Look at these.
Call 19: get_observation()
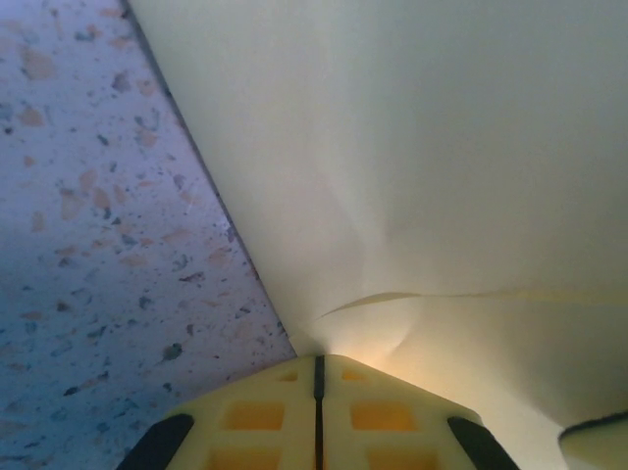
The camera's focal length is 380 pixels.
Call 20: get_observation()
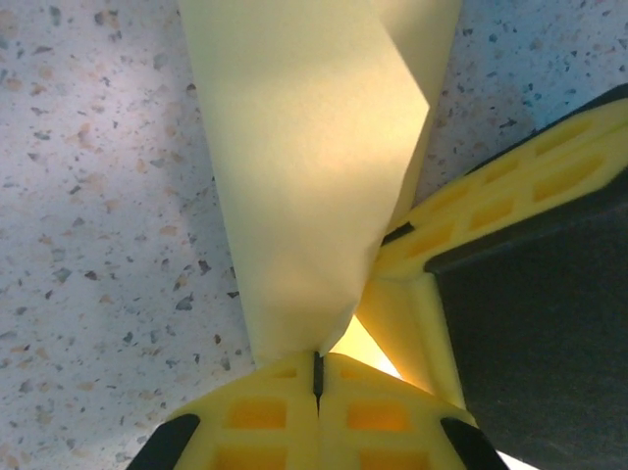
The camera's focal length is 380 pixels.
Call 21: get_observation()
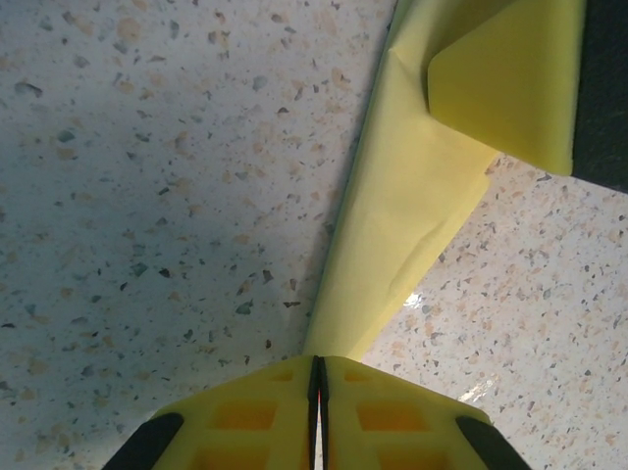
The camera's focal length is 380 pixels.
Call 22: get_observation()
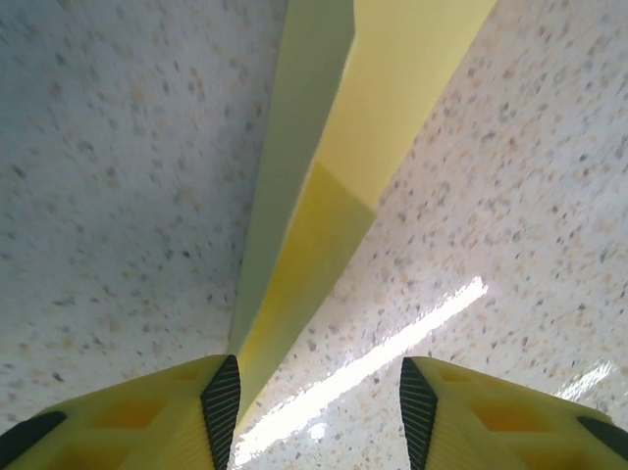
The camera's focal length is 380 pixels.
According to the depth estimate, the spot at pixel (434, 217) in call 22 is 5.3 in from the camera.
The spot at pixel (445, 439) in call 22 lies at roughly 2.5 in from the camera.
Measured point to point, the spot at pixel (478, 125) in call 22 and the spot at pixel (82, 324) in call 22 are 6.0 in apart.
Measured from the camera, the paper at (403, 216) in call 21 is 4.0 in away.
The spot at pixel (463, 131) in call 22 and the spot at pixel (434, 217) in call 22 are 1.3 in apart.
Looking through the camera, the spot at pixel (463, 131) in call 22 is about 5.2 in away.
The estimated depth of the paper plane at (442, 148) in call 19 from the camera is 3.3 in.
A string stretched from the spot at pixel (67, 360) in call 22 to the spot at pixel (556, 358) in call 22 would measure 7.0 in.
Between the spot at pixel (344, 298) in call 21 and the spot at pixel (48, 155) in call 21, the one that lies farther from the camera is the spot at pixel (344, 298) in call 21.
